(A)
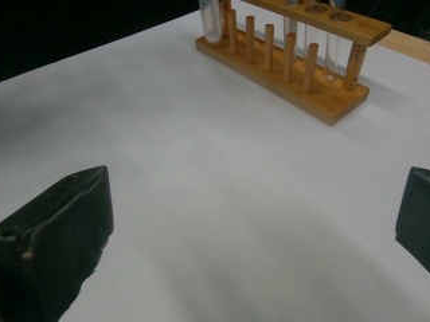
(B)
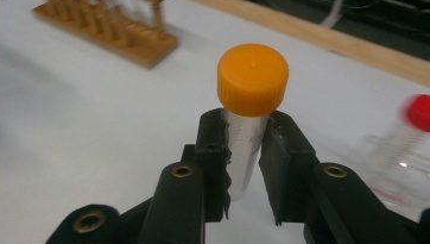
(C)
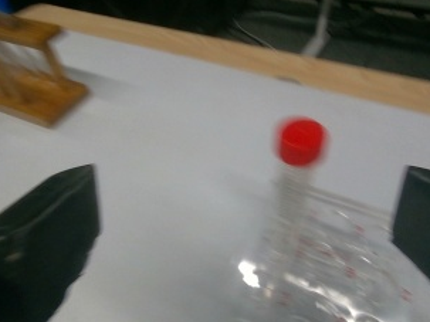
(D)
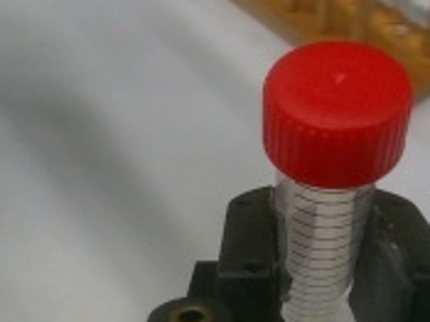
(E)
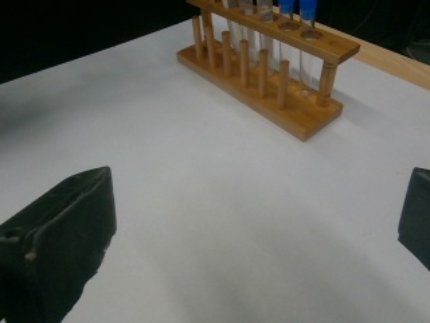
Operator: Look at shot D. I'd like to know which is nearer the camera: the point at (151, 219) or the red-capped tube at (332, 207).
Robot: the red-capped tube at (332, 207)
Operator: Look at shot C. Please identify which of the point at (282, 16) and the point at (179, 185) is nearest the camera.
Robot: the point at (179, 185)
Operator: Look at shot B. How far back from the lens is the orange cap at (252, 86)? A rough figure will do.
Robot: 6 cm
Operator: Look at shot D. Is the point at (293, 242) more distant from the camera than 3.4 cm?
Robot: yes
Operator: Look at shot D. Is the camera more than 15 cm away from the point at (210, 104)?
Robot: yes
